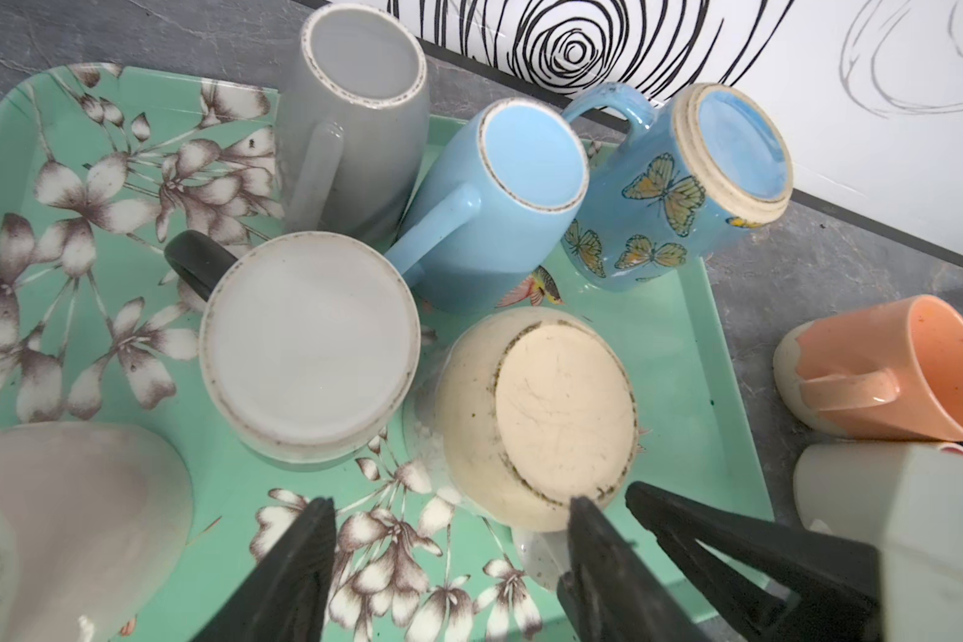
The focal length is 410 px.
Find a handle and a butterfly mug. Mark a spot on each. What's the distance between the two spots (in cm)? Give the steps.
Handle: at (200, 259), depth ≈ 16.6 cm
Butterfly mug: at (696, 179), depth ≈ 21.1 cm
Difference in the image plane ≈ 23.1 cm
Depth difference = 21.1 - 16.6 = 4.5 cm
Distance = sqrt(difference in the image plane^2 + depth difference^2) = sqrt(23.1^2 + 4.5^2) = 23.5 cm
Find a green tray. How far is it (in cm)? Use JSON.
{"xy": [69, 117], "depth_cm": 22.5}
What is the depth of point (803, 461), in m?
0.316
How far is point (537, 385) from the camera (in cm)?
16.2
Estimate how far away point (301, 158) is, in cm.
18.3
